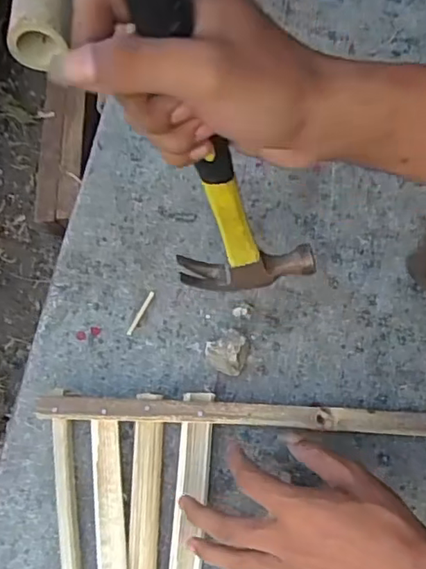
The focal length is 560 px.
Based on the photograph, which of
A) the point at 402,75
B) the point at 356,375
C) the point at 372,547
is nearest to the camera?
the point at 402,75

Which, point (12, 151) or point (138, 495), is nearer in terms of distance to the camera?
point (138, 495)

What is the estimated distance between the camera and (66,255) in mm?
502

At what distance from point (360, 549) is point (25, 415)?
28.3cm

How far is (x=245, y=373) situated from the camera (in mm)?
460

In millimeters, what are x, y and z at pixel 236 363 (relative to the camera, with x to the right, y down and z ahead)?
(19, 65, 445)

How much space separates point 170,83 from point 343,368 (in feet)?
0.989

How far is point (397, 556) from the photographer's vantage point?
30.2 centimetres

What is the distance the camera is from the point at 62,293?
48.9 cm

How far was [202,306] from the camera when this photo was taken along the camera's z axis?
48.2 cm

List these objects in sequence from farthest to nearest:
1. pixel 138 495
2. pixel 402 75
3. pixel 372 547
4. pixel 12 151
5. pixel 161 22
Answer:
pixel 12 151
pixel 138 495
pixel 372 547
pixel 402 75
pixel 161 22

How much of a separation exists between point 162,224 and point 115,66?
0.279 metres

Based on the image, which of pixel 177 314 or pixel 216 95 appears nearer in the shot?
pixel 216 95

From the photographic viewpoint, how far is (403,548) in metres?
0.304

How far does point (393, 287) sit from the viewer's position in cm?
48.4

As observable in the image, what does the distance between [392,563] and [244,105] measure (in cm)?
25.8

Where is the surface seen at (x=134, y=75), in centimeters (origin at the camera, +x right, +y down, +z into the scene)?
(-3.1, -8.1, 23.3)

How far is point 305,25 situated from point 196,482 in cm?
45.0

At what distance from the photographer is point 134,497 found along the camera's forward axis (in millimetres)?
409

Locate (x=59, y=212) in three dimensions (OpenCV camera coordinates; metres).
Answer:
(-0.206, -0.093, 0.771)

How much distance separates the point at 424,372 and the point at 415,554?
187mm

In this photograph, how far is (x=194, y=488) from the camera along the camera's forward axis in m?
0.417

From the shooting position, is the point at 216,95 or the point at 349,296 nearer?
the point at 216,95
